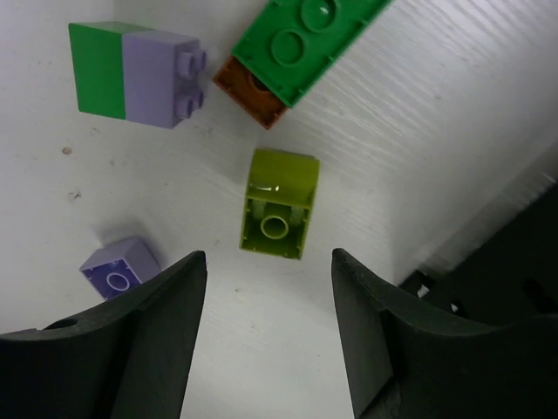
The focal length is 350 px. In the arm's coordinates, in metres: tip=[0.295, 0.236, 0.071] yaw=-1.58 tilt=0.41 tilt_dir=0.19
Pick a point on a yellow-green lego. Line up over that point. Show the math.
Yellow-green lego: at (279, 203)
Where the gripper would land: (273, 232)
Error right in the picture ≈ 0.003 m
Error up in the picture ≈ 0.017 m
Picture right, in the arm's axes = (cos(yaw), sin(yaw)) = (cos(-1.58), sin(-1.58)) = (-0.009, -1.000)
Picture up, in the arm's axes = (-sin(yaw), cos(yaw)) = (1.000, -0.009)
Move = error right * picture right + error up * picture up = 0.003 * (-0.009, -1.000) + 0.017 * (1.000, -0.009) = (0.017, -0.003) m
Target = tip + move = (0.295, 0.236) + (0.017, -0.003) = (0.312, 0.233) m
Length of the move = sqrt(0.017^2 + (-0.003)^2) = 0.017 m
Lined up before moving (within 0.02 m)? 0.017 < 0.02, so yes
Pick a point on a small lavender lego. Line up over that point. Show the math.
Small lavender lego: at (119, 266)
Where the gripper would land: (273, 232)
Error right in the picture ≈ -0.088 m
Error up in the picture ≈ -0.028 m
Picture right, in the arm's axes = (cos(yaw), sin(yaw)) = (cos(-1.58), sin(-1.58)) = (-0.009, -1.000)
Picture up, in the arm's axes = (-sin(yaw), cos(yaw)) = (1.000, -0.009)
Move = error right * picture right + error up * picture up = -0.088 * (-0.009, -1.000) + (-0.028) * (1.000, -0.009) = (-0.027, 0.088) m
Target = tip + move = (0.295, 0.236) + (-0.027, 0.088) = (0.268, 0.324) m
Length of the move = sqrt((-0.027)^2 + 0.088^2) = 0.092 m
Lined up before moving (within 0.02 m)? 0.092 >= 0.02, so no
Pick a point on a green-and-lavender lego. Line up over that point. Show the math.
Green-and-lavender lego: at (135, 72)
Where the gripper would land: (273, 232)
Error right in the picture ≈ -0.048 m
Error up in the picture ≈ 0.075 m
Picture right, in the arm's axes = (cos(yaw), sin(yaw)) = (cos(-1.58), sin(-1.58)) = (-0.009, -1.000)
Picture up, in the arm's axes = (-sin(yaw), cos(yaw)) = (1.000, -0.009)
Move = error right * picture right + error up * picture up = -0.048 * (-0.009, -1.000) + 0.075 * (1.000, -0.009) = (0.075, 0.047) m
Target = tip + move = (0.295, 0.236) + (0.075, 0.047) = (0.370, 0.283) m
Length of the move = sqrt(0.075^2 + 0.047^2) = 0.089 m
Lined up before moving (within 0.02 m)? 0.089 >= 0.02, so no
